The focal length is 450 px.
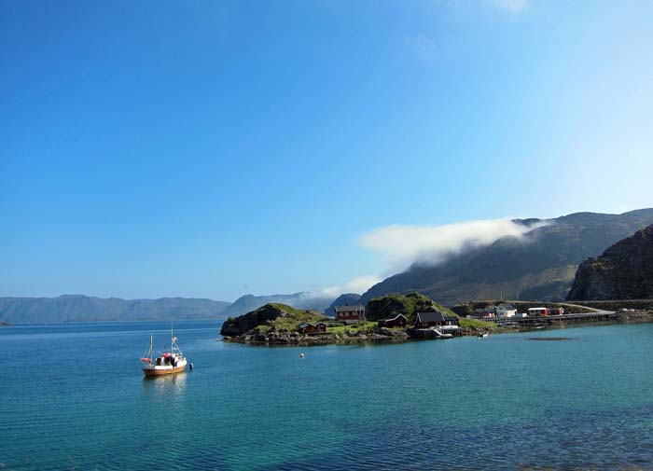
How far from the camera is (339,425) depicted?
3762cm

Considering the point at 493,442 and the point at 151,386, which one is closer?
the point at 493,442

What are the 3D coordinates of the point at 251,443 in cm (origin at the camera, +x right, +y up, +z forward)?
(-564, -1561, 3384)

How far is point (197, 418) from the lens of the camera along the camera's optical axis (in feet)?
143

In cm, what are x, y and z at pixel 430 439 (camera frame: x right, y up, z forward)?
(742, -1458, 3219)

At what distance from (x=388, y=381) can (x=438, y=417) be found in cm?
2007

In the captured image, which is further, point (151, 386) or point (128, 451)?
point (151, 386)

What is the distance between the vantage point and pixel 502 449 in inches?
1159

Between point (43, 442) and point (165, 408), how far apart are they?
1366 cm

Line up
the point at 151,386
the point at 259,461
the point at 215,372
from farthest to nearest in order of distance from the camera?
1. the point at 215,372
2. the point at 151,386
3. the point at 259,461

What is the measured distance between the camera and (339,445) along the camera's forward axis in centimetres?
3216

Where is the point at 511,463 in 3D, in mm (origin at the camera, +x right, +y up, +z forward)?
(10997, -13517, 26781)

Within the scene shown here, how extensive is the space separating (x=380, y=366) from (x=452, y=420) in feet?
124

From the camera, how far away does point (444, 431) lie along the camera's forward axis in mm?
34188

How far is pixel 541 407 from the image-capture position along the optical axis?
1594 inches

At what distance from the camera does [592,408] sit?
38.8 meters

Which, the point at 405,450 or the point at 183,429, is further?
the point at 183,429

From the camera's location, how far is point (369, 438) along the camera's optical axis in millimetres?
33094

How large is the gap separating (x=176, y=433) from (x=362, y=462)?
18.0 m

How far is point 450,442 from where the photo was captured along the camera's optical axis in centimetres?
3138

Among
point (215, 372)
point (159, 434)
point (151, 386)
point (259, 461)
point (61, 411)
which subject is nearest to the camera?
point (259, 461)

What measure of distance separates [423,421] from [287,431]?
37.2 ft

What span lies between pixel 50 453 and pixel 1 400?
30.0 metres
